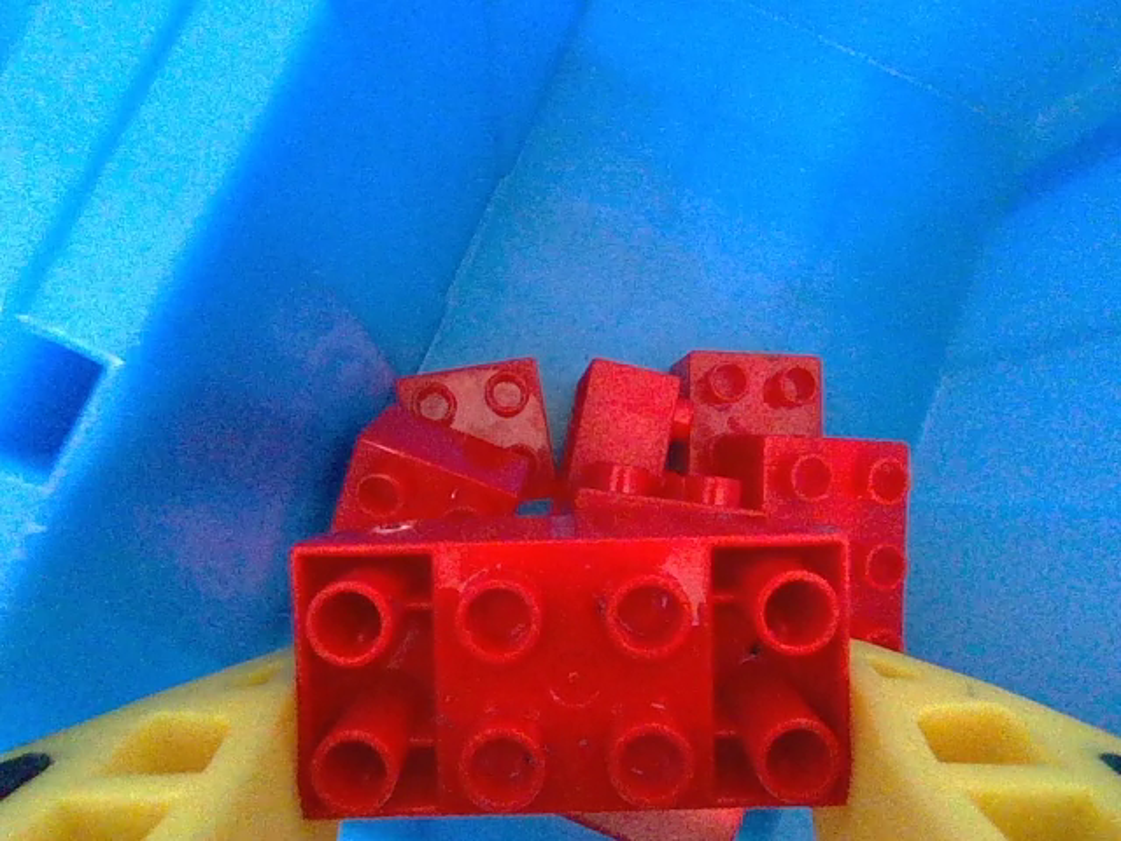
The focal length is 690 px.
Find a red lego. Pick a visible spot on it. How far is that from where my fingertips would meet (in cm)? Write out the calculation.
Where the fingertips would meet: at (570, 680), depth: about 9.3 cm
Red lego: at (417, 468), depth: about 12.7 cm
Ahead = object depth - fingertip depth = 12.7 - 9.3 = 3.4 cm
Right of the fingertips: about -2.8 cm
Down from the fingertips: about -2.7 cm
Distance = sqrt(ahead^2 + right^2 + down^2) = sqrt(3.4^2 + (-2.8)^2 + (-2.7)^2) = 5.2 cm
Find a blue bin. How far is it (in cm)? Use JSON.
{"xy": [277, 205], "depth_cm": 7.4}
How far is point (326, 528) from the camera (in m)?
0.141
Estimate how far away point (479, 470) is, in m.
0.131
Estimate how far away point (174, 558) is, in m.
0.083
